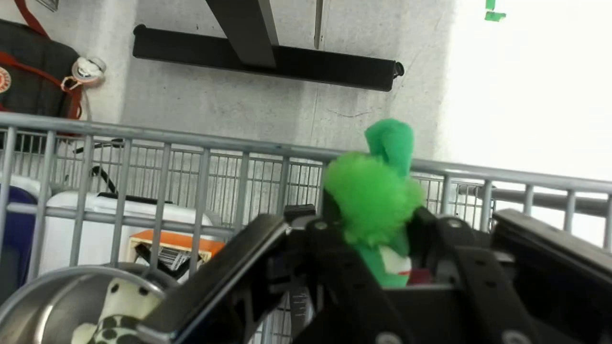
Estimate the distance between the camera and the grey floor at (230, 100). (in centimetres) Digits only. 87.1
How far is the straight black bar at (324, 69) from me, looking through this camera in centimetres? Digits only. 82.8
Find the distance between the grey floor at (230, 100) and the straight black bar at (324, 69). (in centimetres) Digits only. 24.5
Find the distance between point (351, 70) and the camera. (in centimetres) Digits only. 82.8
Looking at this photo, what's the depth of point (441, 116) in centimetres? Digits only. 85.7
